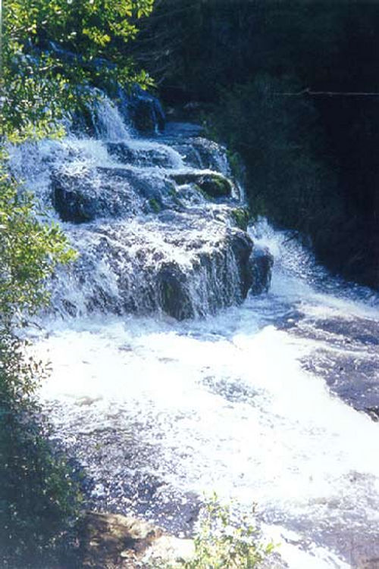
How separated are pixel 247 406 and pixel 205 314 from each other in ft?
10.6

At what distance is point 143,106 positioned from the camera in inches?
671

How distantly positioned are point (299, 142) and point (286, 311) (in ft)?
28.8

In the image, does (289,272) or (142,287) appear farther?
(289,272)

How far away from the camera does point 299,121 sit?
18531 mm

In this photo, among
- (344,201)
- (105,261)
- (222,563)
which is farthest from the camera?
(344,201)

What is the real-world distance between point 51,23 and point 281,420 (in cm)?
400

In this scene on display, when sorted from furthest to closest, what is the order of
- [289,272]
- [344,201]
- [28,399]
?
[344,201], [289,272], [28,399]

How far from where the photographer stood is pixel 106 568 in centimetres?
432

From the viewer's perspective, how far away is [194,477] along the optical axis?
5508 mm

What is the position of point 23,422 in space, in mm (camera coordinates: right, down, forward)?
(-1062, 881, 4520)

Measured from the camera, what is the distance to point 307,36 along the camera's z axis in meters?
19.3

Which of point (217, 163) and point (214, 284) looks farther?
point (217, 163)

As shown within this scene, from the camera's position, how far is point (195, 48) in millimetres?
21297

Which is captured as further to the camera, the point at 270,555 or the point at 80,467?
the point at 80,467

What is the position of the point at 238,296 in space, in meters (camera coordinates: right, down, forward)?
(0.75, 0.19, 10.88)

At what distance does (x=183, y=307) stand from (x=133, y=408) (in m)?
3.27

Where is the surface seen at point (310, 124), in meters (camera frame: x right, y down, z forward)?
(3.23, -4.28, 18.94)

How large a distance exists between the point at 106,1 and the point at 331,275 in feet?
33.6

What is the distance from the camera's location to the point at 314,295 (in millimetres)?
12133

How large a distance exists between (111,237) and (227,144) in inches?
294

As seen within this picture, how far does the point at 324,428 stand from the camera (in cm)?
658

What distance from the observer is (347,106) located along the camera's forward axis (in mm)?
18875
